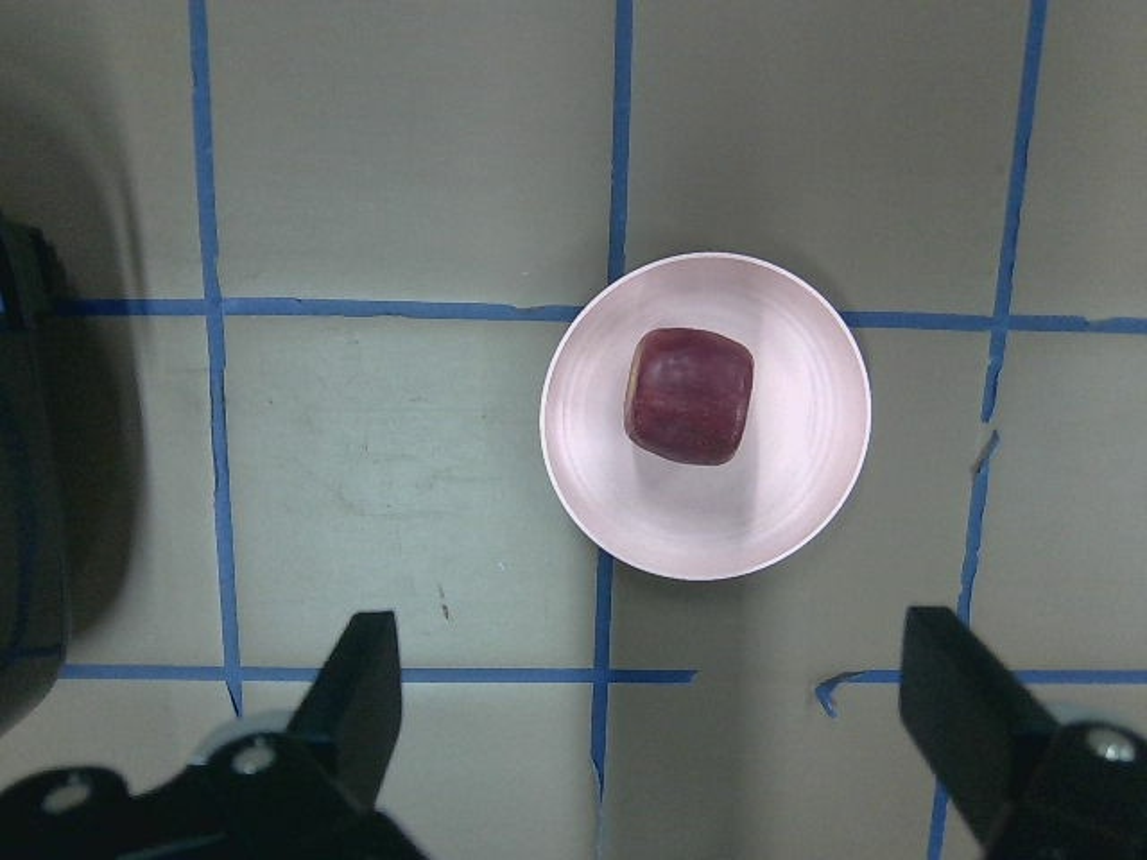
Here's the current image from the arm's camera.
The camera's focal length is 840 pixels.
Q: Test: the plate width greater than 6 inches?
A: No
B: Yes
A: B
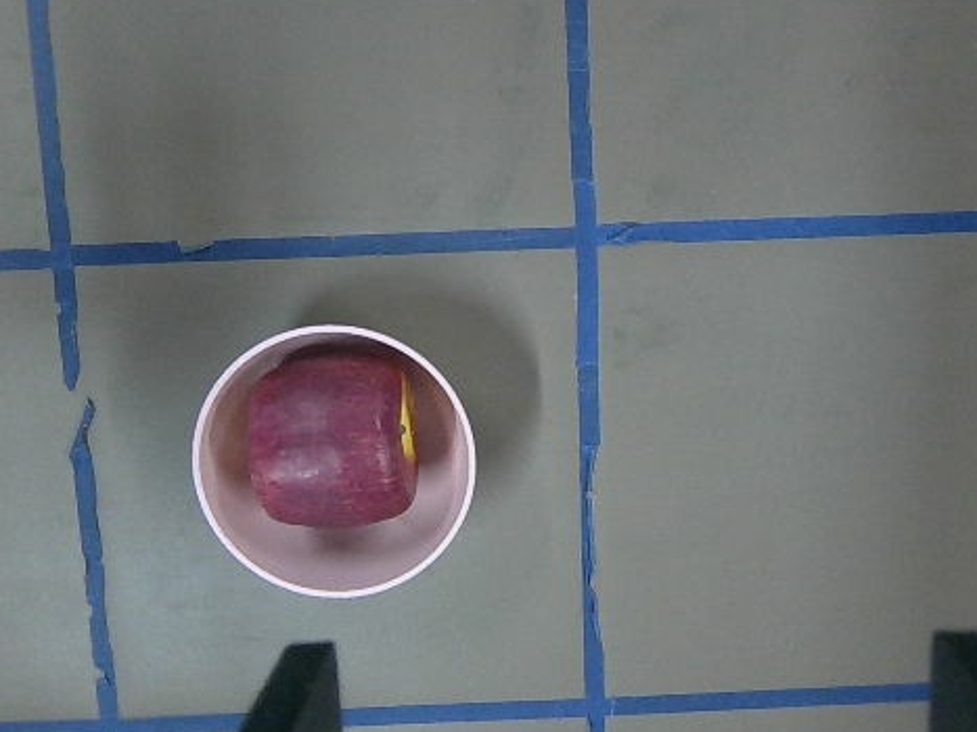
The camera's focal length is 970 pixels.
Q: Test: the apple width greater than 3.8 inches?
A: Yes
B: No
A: B
